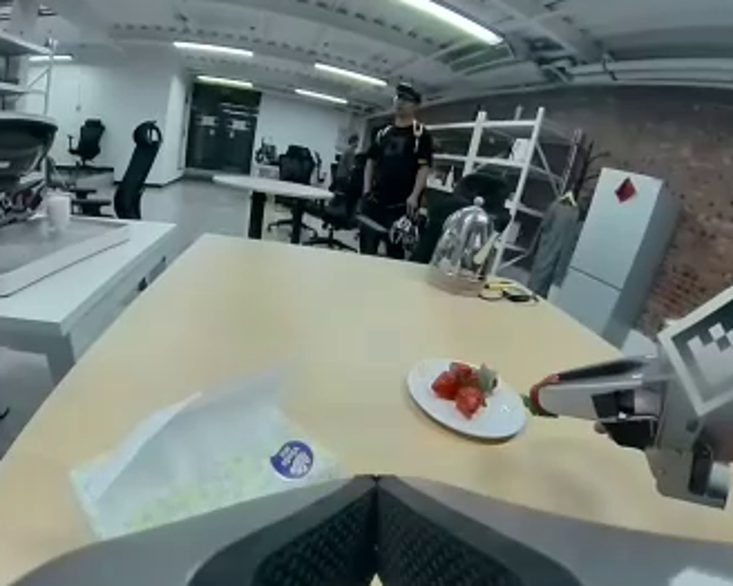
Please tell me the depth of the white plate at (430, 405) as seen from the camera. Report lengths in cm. The white plate at (430, 405) appears at a camera distance of 35.6 centimeters.
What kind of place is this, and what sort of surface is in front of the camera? It looks like an open office or workshop space, with a light wood-toned table in front of the camera.
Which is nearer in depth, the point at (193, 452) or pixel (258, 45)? Of pixel (258, 45) and the point at (193, 452), the one nearer the lens is the point at (193, 452).
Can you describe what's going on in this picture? A robot arm reaches in from the right beside a white plate of strawberries on a table, with a clear plastic bag nearby and a person in dark clothes standing in the background.
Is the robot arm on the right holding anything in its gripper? Yes, what looks like a strawberry
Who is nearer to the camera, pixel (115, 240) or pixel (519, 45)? Looking at pixel (115, 240) and pixel (519, 45), what sits nearer the lens is pixel (115, 240).
